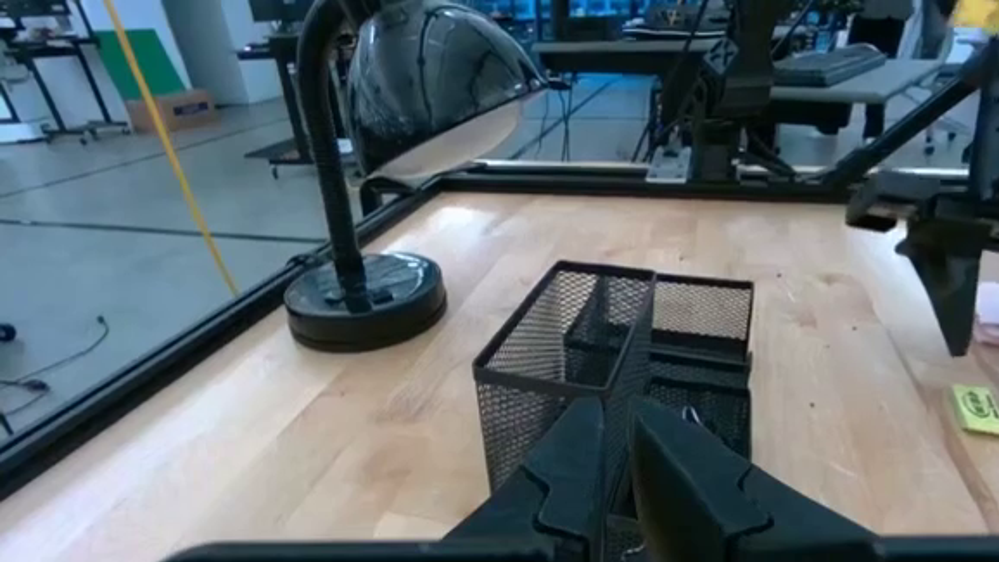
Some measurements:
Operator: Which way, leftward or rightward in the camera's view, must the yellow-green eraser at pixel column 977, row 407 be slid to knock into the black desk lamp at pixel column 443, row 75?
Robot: Leftward.
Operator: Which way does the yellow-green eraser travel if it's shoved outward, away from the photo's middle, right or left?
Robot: Right.
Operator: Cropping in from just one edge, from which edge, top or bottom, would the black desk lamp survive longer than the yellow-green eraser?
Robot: Bottom.
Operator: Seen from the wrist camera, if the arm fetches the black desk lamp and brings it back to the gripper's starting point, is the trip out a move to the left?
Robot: Yes.
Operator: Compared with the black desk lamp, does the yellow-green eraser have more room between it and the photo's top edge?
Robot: Yes.
